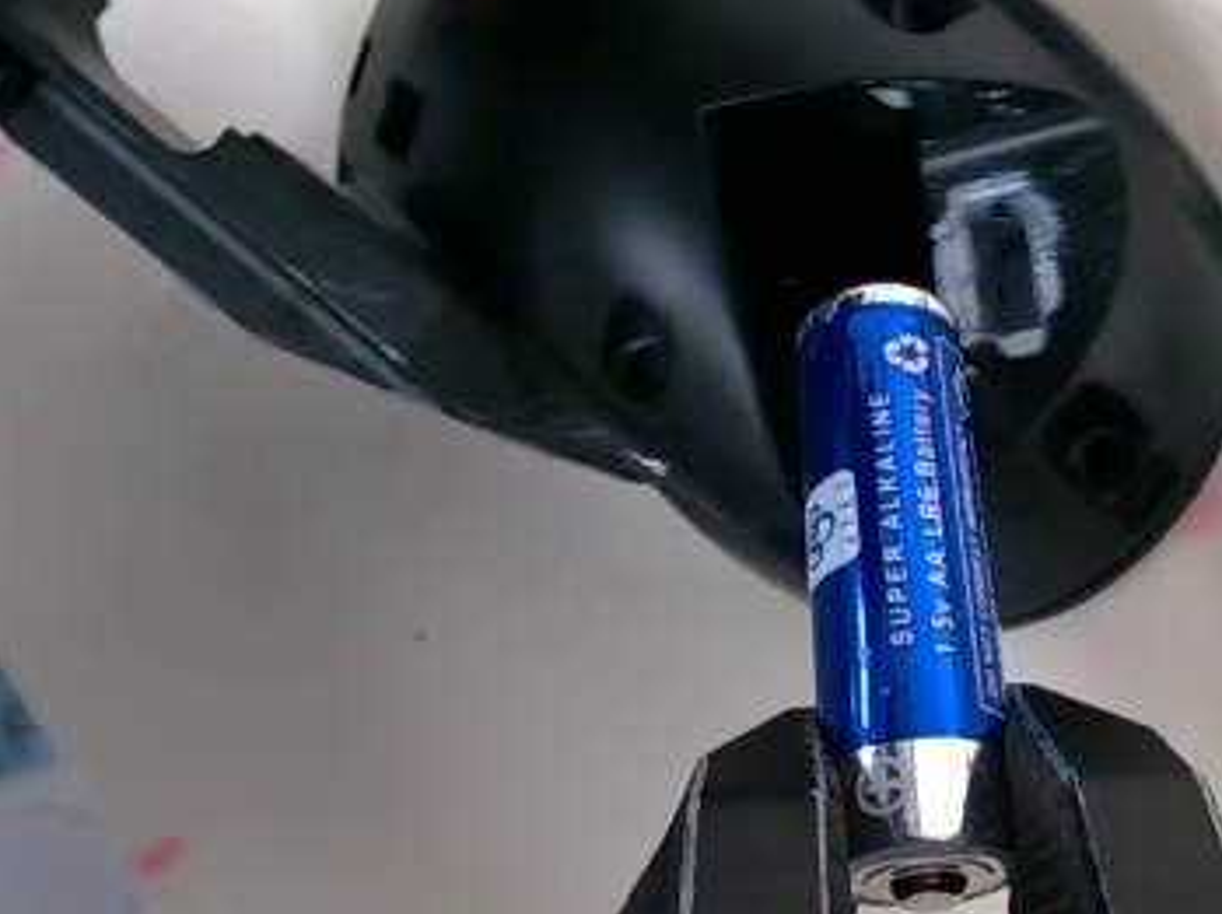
Operator: need width of the blue battery near 894,530
Give it in centimeters. Number only.
Robot: 1.4
Operator: what depth is the blue battery near 894,530 at
Give it in centimeters. Number only.
Robot: 10.6
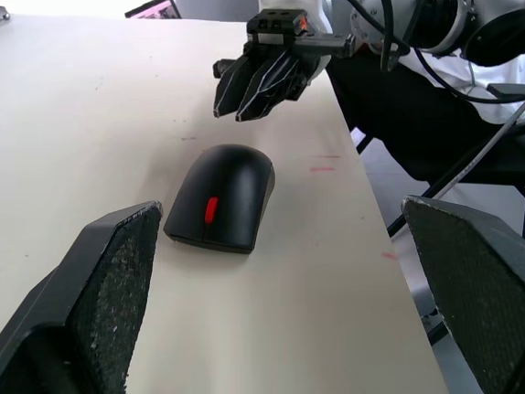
Operator: need width of the mouse cover near 231,175
Give it in centimeters. Number only.
Robot: 5.9
Operator: what depth is the red wheel near 210,208 at
Give it in centimeters. Number only.
Robot: 22.2
